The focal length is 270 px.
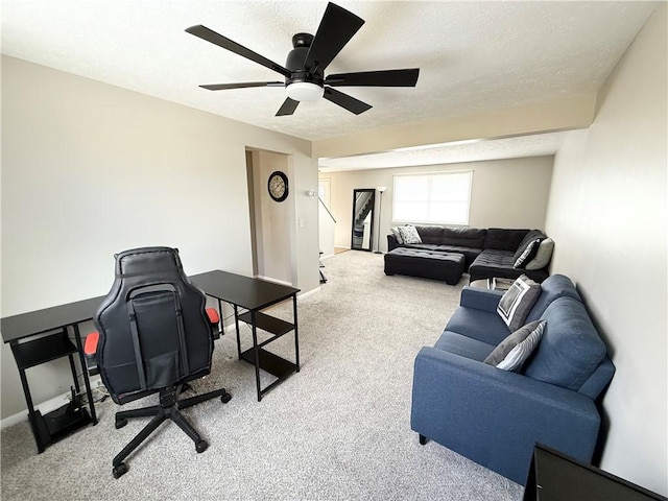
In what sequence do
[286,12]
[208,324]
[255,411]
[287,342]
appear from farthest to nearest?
1. [287,342]
2. [255,411]
3. [208,324]
4. [286,12]

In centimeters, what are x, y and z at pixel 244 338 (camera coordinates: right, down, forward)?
(-98, 97, 295)

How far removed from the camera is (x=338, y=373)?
2.37 metres

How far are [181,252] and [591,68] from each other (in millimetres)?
3597

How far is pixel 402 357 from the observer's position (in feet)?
8.48

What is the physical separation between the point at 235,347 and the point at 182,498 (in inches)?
58.8

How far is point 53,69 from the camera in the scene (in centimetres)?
182

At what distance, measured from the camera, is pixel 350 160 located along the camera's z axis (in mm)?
5574

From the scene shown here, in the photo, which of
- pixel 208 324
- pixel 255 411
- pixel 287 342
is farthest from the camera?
pixel 287 342

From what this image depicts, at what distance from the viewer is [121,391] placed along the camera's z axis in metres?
1.46

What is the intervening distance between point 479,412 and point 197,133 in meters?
3.14

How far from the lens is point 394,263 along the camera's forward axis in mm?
5262

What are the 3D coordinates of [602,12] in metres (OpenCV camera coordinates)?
(1.28, -1.14, 1.28)

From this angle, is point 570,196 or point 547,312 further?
point 570,196

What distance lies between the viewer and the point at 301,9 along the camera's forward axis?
1.27m

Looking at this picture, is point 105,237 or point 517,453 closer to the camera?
point 517,453

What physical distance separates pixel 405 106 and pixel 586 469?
2.70 meters

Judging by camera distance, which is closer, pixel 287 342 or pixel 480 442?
pixel 480 442

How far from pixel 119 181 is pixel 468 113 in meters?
3.28

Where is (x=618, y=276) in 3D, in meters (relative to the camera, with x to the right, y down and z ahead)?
(1.43, 0.13, 1.35)

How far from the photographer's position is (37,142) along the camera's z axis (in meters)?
1.79

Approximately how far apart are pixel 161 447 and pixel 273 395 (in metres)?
0.75

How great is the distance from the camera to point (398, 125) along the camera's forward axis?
10.4 ft
